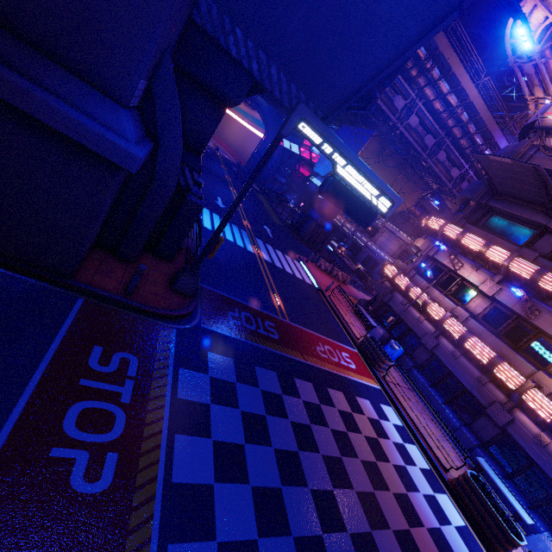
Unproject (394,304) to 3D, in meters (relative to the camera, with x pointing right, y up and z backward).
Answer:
(9.03, -2.20, -21.02)

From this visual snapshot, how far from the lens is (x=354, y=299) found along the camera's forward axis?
26.3 m

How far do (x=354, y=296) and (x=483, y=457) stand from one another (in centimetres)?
1595

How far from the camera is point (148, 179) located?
27.7 ft

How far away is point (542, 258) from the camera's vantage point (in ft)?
49.1

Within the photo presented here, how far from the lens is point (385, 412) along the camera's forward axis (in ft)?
42.0

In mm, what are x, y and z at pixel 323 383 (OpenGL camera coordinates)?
(1989, -4462, -11469)

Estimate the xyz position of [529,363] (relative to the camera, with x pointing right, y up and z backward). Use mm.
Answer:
(12547, -4339, -13680)

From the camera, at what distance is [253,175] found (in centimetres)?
868

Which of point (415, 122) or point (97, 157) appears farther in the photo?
point (415, 122)

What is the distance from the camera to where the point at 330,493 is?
24.0 ft

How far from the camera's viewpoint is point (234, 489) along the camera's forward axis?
19.3 ft

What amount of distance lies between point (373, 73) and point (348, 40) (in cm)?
114

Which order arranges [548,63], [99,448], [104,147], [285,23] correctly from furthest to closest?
1. [548,63]
2. [285,23]
3. [104,147]
4. [99,448]

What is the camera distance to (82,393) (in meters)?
5.53

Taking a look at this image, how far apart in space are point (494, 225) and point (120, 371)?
22402mm

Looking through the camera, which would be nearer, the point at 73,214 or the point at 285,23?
the point at 73,214

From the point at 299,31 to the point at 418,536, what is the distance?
14.7 m

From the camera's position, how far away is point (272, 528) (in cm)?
573

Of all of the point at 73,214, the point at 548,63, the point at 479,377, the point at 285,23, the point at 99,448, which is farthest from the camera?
the point at 548,63

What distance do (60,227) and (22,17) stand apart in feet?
12.9

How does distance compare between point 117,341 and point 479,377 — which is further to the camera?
point 479,377

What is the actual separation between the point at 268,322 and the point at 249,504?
7403 mm
